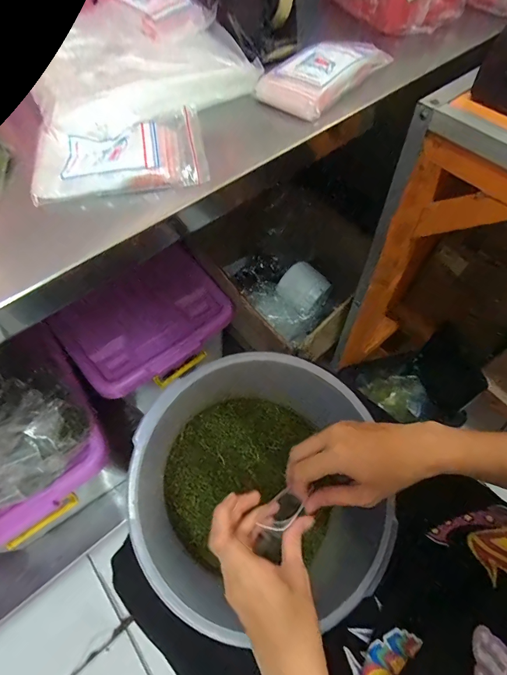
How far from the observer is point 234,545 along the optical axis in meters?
0.27

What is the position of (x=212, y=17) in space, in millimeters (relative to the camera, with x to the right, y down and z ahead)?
(-52, -402, 454)

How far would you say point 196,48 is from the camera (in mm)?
399

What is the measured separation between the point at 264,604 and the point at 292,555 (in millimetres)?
51

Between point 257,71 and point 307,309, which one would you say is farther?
point 307,309

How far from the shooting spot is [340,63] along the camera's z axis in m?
0.39

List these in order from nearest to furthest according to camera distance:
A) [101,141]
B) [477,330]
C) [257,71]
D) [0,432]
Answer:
1. [101,141]
2. [257,71]
3. [0,432]
4. [477,330]

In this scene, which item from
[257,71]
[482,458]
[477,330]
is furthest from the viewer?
[477,330]

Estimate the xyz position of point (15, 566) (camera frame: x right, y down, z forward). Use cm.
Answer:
(-56.4, 54.3, 85.7)

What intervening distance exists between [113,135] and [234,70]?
14.3 cm

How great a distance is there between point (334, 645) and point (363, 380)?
568 millimetres

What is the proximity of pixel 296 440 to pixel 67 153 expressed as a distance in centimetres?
43.2

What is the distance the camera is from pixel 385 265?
2.028 feet

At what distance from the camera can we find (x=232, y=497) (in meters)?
0.30

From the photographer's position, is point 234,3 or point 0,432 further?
point 0,432

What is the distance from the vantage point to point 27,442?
1.975ft

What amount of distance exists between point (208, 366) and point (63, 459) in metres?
0.42

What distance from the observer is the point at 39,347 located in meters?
0.72

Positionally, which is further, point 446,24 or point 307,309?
point 307,309

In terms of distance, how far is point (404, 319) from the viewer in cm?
87.6

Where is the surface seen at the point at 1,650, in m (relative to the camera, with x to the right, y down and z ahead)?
(-0.578, 0.719, 0.830)

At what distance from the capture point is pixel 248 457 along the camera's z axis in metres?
0.51

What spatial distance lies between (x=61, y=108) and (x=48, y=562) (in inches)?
38.77
